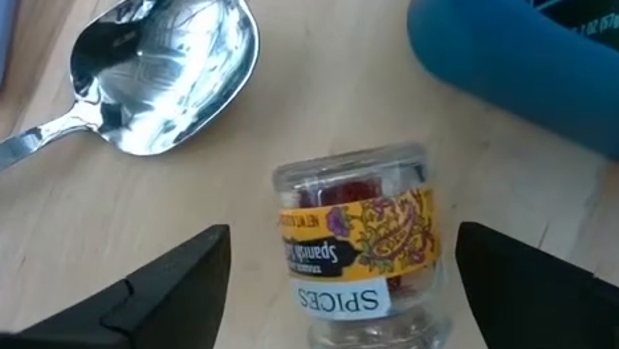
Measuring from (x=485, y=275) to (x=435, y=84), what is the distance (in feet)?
0.222

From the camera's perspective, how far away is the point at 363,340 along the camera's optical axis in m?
0.107

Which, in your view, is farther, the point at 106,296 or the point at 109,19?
the point at 109,19

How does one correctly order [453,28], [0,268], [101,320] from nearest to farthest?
1. [101,320]
2. [453,28]
3. [0,268]

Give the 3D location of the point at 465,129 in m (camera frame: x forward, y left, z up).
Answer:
(0.139, -0.051, 0.015)

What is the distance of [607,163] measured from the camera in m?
0.146

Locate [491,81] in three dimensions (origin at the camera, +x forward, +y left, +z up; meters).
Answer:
(0.113, -0.048, 0.025)

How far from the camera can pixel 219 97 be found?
0.362 feet

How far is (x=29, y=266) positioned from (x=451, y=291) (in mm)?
129

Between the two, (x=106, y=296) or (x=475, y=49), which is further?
(x=475, y=49)

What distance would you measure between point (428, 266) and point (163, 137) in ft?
0.251

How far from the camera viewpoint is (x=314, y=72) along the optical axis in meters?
0.132

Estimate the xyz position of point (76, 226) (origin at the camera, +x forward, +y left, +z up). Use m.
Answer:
(0.125, 0.069, -0.015)

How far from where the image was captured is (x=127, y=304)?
0.215 ft

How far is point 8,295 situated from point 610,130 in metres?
0.172

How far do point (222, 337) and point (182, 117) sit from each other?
0.223ft

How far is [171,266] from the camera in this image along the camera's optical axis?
0.263ft

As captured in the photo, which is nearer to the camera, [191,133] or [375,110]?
[191,133]

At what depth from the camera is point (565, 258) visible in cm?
14.5

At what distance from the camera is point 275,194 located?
0.132 meters

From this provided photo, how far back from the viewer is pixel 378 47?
0.135 metres

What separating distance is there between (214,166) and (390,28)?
0.230ft

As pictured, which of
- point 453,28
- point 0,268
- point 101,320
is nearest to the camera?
point 101,320
